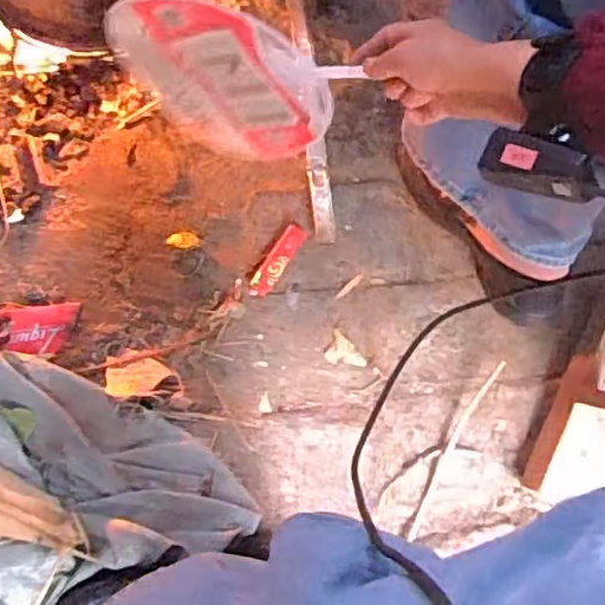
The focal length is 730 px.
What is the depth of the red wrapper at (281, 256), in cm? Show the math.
Endpoints: (300, 226), (253, 296)
True size ≈ 9.3 cm
Apparent size = √((300 − 253)² + (296 − 226)²) = 84 px
Distance from the camera = focal length × true size ÷ apparent size = 730 × 9.3 ÷ 84 = 80.8 cm
